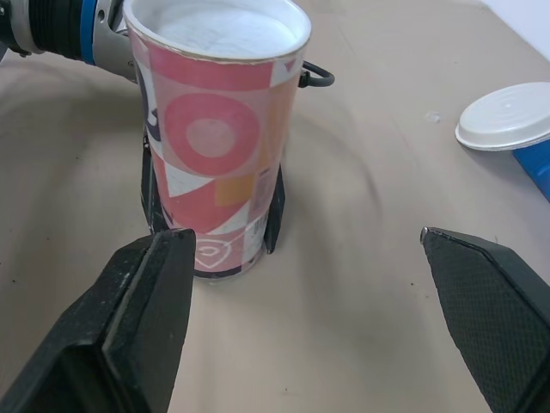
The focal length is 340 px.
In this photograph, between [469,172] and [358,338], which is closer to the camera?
[358,338]

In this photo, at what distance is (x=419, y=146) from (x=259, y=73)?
249 millimetres

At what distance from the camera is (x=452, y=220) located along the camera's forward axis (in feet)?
0.872

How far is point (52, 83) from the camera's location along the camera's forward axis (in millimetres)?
269

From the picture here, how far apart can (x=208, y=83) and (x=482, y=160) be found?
311 mm

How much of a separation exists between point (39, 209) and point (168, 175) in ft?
0.370

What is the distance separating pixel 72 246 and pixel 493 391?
0.203m

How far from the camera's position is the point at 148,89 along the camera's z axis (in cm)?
11.8

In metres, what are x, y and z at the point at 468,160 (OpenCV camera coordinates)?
(0.184, -0.045, 0.321)

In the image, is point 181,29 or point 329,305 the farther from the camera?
point 329,305

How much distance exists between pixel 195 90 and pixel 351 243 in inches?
6.22

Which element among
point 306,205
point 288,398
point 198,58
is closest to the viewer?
point 198,58

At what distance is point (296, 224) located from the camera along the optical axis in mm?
233

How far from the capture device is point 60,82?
0.894 feet

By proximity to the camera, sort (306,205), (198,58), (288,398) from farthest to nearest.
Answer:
(306,205) → (288,398) → (198,58)

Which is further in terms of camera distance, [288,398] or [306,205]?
[306,205]

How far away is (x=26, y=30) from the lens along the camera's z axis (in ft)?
0.714

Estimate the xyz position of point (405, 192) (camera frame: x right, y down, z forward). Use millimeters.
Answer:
(105, -12, 274)

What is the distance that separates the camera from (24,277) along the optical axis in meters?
0.176

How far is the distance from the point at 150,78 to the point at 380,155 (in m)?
0.226

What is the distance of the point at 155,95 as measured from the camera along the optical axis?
0.387 feet

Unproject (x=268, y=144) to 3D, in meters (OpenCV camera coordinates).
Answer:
(-0.003, -0.026, 0.140)

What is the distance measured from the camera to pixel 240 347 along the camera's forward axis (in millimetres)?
176
